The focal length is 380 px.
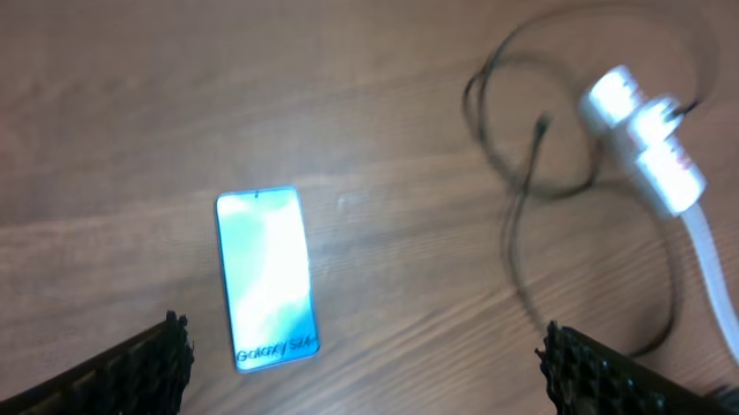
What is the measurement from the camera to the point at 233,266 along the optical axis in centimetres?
33.9

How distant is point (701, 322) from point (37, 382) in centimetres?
73.5

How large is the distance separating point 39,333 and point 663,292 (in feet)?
2.224

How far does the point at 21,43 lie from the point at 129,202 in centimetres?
16.7

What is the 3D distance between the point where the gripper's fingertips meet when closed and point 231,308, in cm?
27.2

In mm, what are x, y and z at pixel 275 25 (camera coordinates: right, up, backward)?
(-101, 195, -397)

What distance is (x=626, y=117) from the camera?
470 mm

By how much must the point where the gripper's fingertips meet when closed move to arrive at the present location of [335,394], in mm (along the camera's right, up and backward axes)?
(-32, -141, -253)

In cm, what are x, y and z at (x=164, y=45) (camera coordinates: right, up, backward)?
(-20.0, 15.8, -36.0)

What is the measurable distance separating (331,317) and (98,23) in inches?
13.87

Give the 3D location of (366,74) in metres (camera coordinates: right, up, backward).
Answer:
(-0.005, 0.150, -0.418)

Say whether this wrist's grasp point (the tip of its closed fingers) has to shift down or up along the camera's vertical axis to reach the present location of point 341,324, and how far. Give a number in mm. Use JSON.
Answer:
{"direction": "down", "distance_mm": 78}

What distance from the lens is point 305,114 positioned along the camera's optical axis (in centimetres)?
38.9

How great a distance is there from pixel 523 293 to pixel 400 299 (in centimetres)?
15.2

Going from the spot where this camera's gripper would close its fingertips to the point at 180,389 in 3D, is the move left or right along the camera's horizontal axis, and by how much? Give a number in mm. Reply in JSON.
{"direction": "left", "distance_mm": 47}

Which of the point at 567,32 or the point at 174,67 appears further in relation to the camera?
the point at 567,32

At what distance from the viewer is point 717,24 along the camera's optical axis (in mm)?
633

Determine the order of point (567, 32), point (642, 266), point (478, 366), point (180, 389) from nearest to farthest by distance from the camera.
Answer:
point (180, 389) → point (478, 366) → point (642, 266) → point (567, 32)

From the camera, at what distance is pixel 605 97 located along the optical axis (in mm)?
488

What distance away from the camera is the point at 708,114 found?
1.916 ft

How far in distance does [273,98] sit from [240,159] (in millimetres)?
73

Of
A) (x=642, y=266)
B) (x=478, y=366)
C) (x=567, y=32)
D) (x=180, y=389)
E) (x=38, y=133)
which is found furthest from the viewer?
(x=567, y=32)

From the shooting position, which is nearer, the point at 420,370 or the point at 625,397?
the point at 625,397

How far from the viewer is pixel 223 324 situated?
0.331 meters

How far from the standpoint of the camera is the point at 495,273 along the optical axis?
16.58 inches

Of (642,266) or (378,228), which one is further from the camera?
(642,266)

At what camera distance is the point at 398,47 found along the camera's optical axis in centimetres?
43.7
